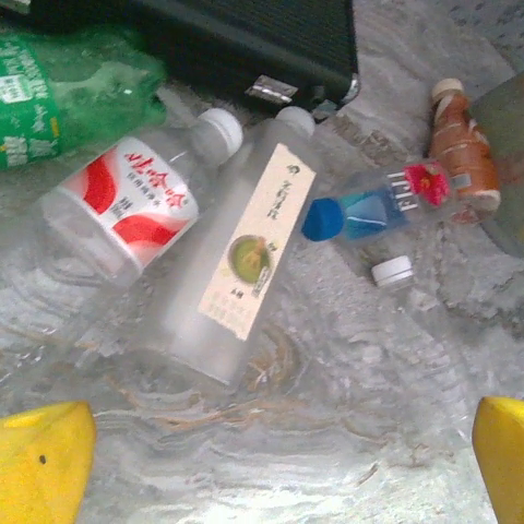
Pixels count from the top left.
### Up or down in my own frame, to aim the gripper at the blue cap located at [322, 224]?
Move down.

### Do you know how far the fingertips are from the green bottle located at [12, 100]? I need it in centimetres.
18.7 cm.

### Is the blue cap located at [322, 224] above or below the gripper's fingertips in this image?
In the image, the blue cap located at [322, 224] is above the gripper's fingertips.

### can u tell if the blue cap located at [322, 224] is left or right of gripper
Hmm, right.

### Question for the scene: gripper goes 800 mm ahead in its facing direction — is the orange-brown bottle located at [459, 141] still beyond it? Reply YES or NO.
NO

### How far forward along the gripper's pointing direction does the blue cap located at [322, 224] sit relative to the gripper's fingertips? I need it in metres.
Something like 0.217 m.

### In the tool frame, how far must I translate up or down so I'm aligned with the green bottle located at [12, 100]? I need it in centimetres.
The gripper should go 5.5 cm up.

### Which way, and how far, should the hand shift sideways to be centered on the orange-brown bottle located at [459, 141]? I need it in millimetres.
Estimate: 173 mm to the right.

